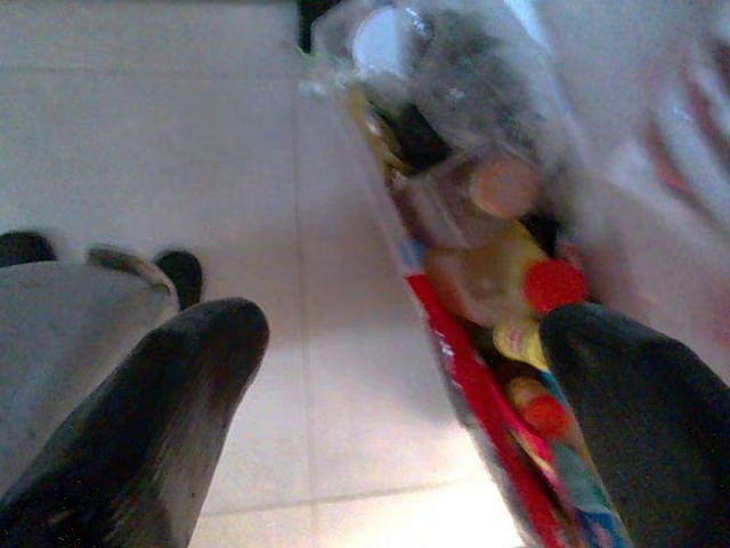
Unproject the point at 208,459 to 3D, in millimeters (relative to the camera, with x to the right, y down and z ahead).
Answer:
(-27, 32, 78)

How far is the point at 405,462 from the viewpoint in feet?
2.258

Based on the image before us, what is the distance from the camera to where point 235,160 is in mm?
602

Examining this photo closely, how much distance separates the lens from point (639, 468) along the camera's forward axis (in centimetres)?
7.3

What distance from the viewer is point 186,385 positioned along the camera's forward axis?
0.068 metres

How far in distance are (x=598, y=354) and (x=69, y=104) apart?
2.204 feet

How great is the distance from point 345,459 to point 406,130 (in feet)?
1.651

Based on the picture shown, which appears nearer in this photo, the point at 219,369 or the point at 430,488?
the point at 219,369

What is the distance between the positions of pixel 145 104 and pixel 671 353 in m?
0.645

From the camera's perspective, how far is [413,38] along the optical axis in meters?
0.348

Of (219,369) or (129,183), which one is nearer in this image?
(219,369)

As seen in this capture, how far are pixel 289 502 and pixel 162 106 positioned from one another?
574mm

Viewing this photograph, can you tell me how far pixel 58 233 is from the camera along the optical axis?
0.577 m

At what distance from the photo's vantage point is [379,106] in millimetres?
375

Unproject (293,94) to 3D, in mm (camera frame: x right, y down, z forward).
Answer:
(-97, -233, 604)

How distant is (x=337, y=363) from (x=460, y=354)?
35.7 centimetres

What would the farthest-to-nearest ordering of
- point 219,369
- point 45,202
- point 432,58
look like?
point 45,202 → point 432,58 → point 219,369

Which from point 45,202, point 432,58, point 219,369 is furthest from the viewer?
point 45,202

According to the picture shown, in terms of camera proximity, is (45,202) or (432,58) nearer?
(432,58)

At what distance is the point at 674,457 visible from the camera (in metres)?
0.065

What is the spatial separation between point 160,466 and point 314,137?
592mm

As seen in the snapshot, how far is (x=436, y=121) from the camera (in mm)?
334

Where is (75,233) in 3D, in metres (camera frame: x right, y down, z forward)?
(-0.371, -0.047, 0.580)
